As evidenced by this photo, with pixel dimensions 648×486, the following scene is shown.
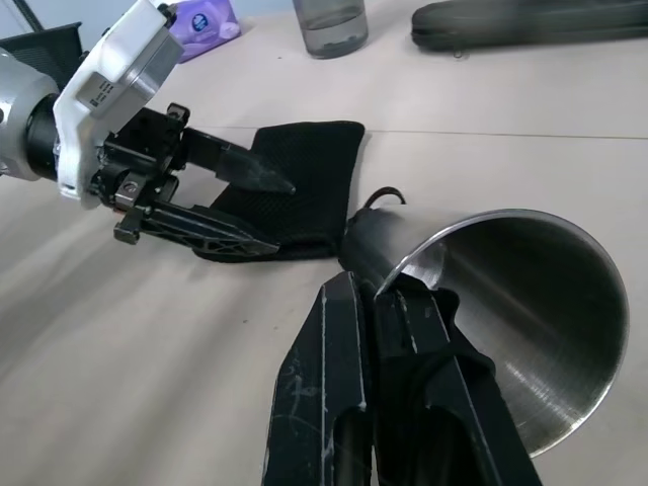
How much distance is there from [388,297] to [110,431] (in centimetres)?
17.6

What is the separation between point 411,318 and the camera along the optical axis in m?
0.069

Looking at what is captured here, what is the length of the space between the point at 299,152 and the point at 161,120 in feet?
0.341

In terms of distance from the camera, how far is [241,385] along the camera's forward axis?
18.8 centimetres

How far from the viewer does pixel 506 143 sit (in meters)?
0.263

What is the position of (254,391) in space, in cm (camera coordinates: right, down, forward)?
(-3.0, 6.8, 18.3)

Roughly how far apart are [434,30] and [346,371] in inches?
16.70

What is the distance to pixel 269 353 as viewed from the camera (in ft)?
0.640

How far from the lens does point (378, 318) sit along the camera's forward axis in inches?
2.80

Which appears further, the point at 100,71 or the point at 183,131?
the point at 183,131

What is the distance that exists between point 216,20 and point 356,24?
11.26 inches

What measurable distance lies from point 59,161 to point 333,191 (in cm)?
15.3

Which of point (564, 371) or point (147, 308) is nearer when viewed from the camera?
point (564, 371)

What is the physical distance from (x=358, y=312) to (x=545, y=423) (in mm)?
64

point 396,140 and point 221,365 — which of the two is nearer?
point 221,365

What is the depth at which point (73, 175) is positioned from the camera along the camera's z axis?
0.194 m

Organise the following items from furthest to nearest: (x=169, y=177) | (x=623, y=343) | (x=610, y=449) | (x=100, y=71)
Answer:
(x=169, y=177) → (x=100, y=71) → (x=610, y=449) → (x=623, y=343)

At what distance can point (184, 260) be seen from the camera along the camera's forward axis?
10.18 inches

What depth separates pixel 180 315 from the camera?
0.226 metres

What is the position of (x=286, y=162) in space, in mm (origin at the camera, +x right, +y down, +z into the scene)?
(-24, -61, 297)

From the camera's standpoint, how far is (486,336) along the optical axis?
12.7cm

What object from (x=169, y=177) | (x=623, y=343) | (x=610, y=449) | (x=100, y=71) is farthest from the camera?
(x=169, y=177)

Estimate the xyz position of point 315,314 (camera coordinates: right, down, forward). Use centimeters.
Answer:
(-0.1, 1.3, 7.3)
